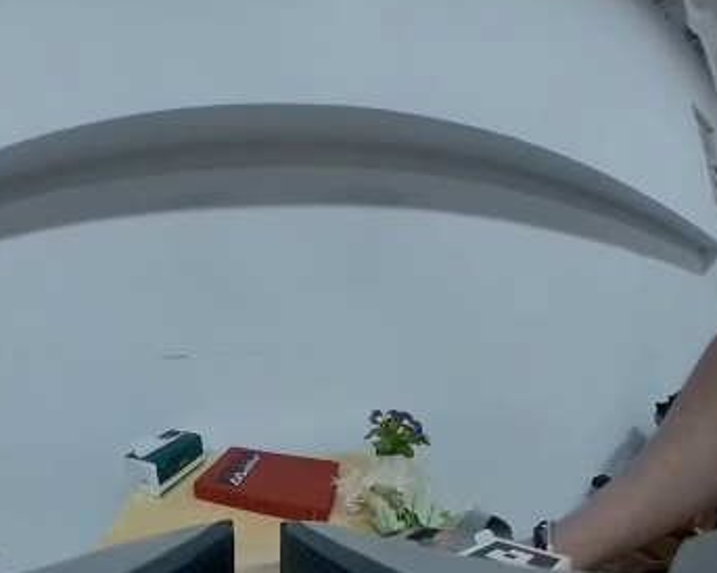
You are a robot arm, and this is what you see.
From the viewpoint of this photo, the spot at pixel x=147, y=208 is 61.3 centimetres away.
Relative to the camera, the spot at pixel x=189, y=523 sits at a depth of 35.3 centimetres.
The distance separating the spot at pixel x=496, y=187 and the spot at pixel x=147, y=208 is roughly 89.3 centimetres.
